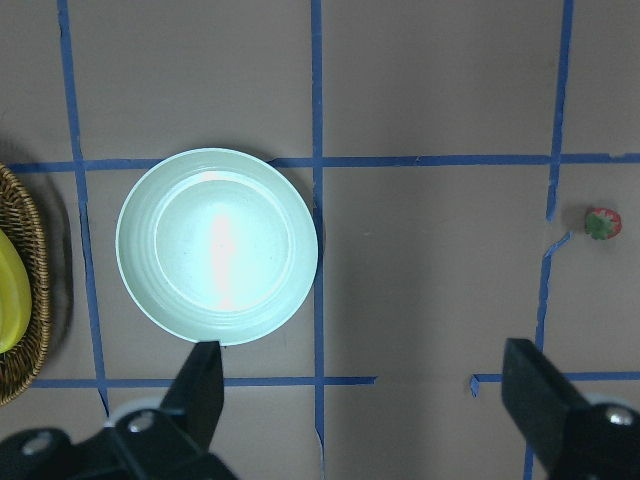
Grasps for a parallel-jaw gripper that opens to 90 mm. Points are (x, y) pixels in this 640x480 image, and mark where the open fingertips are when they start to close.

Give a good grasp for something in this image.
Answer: [[587, 247], [605, 198]]

